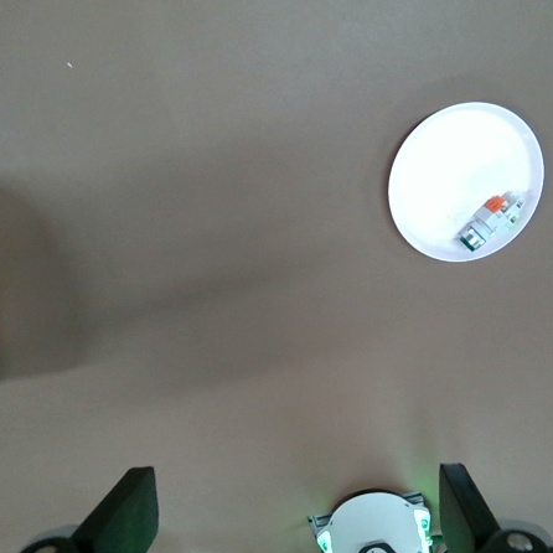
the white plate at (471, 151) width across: 0.19 meters
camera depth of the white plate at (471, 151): 0.56 meters
